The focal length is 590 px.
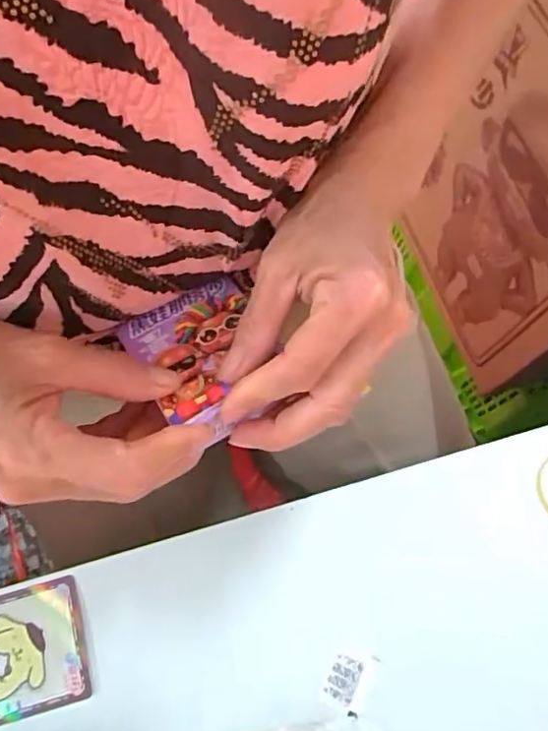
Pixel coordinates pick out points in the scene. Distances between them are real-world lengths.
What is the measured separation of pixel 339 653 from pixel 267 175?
251mm

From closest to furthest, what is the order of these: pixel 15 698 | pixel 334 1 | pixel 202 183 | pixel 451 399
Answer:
pixel 334 1 < pixel 202 183 < pixel 15 698 < pixel 451 399

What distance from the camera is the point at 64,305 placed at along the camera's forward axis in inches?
10.40

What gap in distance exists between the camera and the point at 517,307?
2.282ft

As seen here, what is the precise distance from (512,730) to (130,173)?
0.334 metres

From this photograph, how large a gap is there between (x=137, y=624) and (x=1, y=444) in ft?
0.504

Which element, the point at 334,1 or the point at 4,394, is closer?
the point at 334,1

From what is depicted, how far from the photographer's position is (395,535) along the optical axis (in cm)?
34.6

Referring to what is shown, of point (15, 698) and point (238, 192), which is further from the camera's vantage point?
point (15, 698)

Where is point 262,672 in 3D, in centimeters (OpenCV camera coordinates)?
(-0.6, 16.3, 31.4)

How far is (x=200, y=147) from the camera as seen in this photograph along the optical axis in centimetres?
22.2

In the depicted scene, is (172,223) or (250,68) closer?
(250,68)

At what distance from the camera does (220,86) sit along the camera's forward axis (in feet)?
0.656

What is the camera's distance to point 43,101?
0.636ft

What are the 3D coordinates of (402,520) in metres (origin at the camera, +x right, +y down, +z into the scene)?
(0.076, 0.092, 0.349)

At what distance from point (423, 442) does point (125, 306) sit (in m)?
0.287

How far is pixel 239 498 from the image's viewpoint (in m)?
0.518

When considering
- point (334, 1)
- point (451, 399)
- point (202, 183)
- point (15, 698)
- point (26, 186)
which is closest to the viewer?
point (334, 1)

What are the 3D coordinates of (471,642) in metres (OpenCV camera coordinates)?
(0.110, 0.154, 0.328)

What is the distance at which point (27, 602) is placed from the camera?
1.065ft

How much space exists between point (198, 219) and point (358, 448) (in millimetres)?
267

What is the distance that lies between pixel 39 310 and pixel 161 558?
158 mm

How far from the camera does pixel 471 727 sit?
1.024 ft
